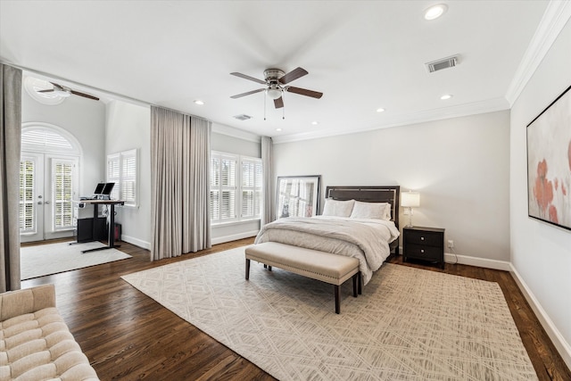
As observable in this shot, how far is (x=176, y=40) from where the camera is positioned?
97.0 inches

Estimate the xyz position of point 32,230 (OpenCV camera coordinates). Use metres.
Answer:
(-6.13, 0.97, 5.78)

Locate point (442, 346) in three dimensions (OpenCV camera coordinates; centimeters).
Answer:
(133, 132, 202)

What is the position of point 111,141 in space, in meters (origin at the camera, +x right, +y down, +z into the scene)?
(-4.84, -1.36, 6.62)

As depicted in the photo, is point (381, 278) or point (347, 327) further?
point (381, 278)

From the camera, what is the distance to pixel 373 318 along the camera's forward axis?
2.47 m

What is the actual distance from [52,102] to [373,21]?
7.69m

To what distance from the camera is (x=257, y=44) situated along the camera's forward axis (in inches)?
98.1

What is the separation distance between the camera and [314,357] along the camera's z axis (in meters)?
1.90

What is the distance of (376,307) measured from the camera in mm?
2689

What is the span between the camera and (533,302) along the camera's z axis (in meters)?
2.65

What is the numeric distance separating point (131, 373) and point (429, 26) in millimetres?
3784

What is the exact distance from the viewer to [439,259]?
4.02 meters

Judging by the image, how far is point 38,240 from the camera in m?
5.86

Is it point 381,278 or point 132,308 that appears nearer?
point 132,308

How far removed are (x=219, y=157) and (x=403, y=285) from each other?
4.62 metres

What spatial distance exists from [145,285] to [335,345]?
264 centimetres

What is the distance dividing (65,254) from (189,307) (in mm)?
3864

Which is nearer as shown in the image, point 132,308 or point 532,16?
point 532,16

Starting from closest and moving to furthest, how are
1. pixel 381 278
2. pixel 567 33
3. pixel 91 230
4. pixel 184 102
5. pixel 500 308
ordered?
pixel 567 33 → pixel 500 308 → pixel 381 278 → pixel 184 102 → pixel 91 230

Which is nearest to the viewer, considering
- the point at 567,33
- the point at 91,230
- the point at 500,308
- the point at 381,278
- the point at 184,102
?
the point at 567,33

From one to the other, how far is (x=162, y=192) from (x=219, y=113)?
75.2 inches

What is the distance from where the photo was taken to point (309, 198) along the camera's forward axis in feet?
20.3
